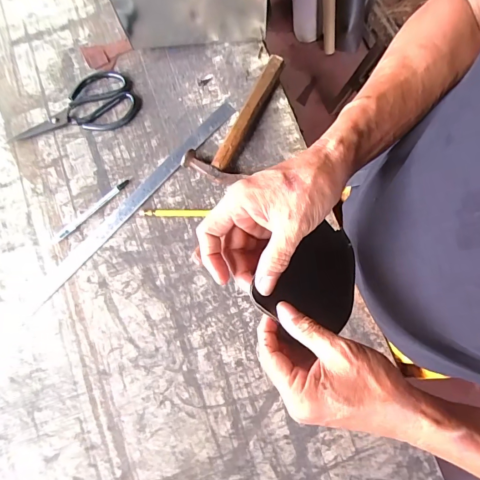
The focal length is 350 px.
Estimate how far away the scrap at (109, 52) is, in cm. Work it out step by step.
Edge pixels: (83, 58), (132, 49)
Physical size parallel to the image plane ≈ 8.5 cm
Size in the image = √((132 − 83)² + (58 − 49)²) = 50 px
Distance = focal length × physical size ÷ size in the image = 350 × 8.5 ÷ 50 = 59.5 cm
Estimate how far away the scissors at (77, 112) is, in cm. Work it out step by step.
Edge pixels: (17, 134), (130, 121)
Physical size parallel to the image plane ≈ 18.9 cm
Size in the image = √((130 − 17)² + (134 − 121)²) = 114 px
Distance = focal length × physical size ÷ size in the image = 350 × 18.9 ÷ 114 = 58.0 cm
